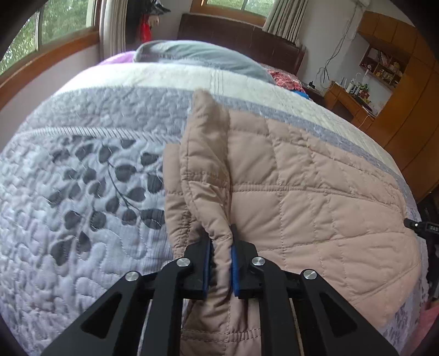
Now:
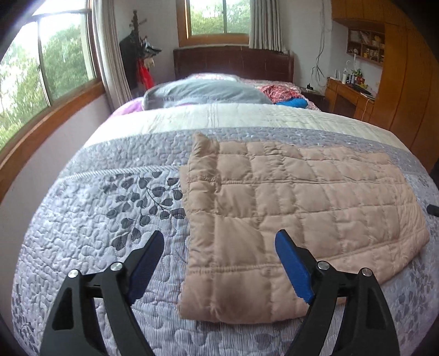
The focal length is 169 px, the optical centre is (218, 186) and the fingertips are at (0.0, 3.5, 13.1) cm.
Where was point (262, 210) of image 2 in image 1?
[289, 237]
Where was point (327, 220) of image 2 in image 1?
[366, 247]
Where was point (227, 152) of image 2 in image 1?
[242, 127]
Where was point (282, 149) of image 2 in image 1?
[309, 141]
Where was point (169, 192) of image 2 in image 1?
[141, 177]
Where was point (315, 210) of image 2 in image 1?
[353, 234]
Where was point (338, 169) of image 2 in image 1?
[365, 183]
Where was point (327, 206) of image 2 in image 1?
[365, 229]
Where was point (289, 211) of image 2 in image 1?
[325, 237]
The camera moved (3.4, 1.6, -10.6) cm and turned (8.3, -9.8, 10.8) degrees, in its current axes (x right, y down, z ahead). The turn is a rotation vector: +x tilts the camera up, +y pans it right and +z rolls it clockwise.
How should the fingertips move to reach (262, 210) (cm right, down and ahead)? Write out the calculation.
Same point in image 1: (289, 237)
Lens distortion: too large to triangulate
Depth by eye ≈ 19.1 cm
Right of the camera = (x - centre x) * depth / focal length = (262 - 218) * 19.1 / 169 = 5.0 cm
Down from the camera = (y - centre y) * depth / focal length = (210 - 186) * 19.1 / 169 = 2.7 cm
From the fingertips = (right, down, depth) - fingertips = (5.0, 2.7, 19.1) - (0.0, 3.5, 13.1) = (5.0, -0.8, 6.0) cm
Would the fingertips close on that exact spot? no
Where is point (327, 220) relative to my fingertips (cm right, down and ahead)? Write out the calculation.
Same point in image 1: (366, 247)
Lens distortion: too large to triangulate
Depth by eye ≈ 17.7 cm
Right of the camera ≈ 13.6 cm
Down from the camera ≈ 4.3 cm
From the fingertips = (right, down, depth) - fingertips = (13.6, 4.3, 17.7) - (0.0, 3.5, 13.1) = (13.6, 0.8, 4.6) cm
Would the fingertips close on that exact spot? no
